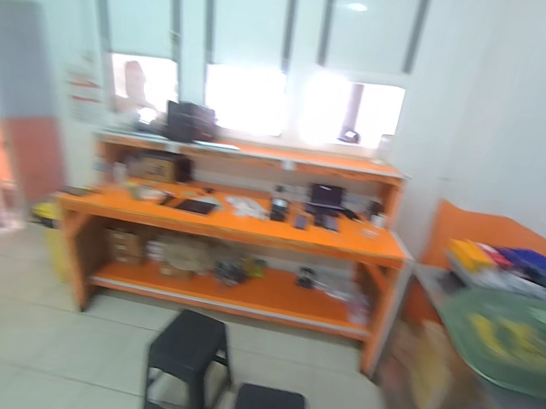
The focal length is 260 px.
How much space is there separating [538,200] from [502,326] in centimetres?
84.7

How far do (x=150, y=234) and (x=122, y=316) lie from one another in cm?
57.2

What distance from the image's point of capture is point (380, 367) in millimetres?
1531

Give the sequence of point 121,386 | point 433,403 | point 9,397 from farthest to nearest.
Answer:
1. point 121,386
2. point 9,397
3. point 433,403

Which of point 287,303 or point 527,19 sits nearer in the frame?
point 527,19

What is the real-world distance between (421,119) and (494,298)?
136.1 cm

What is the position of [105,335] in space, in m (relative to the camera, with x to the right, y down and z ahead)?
(-1.089, 0.851, 1.710)

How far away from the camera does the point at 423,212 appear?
1.911m

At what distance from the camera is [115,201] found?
153.3cm

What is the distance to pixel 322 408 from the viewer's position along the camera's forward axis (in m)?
1.532

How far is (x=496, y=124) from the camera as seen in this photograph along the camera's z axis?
1.547 m

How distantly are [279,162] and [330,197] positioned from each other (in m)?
0.439

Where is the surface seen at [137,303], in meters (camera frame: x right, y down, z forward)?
(-0.948, 0.691, 1.841)

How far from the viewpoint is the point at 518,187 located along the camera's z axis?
1437 mm

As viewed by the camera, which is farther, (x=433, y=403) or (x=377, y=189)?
(x=377, y=189)

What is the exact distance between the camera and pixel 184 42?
1.672 metres

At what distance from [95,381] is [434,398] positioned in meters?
1.873

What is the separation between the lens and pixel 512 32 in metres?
1.413

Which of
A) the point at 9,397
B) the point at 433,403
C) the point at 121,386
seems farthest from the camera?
the point at 121,386

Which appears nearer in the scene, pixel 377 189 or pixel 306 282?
pixel 377 189

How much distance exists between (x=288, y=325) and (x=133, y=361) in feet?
3.391

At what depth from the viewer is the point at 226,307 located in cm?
191.4

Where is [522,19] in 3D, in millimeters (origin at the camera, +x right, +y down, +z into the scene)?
(1300, -965, 1364)
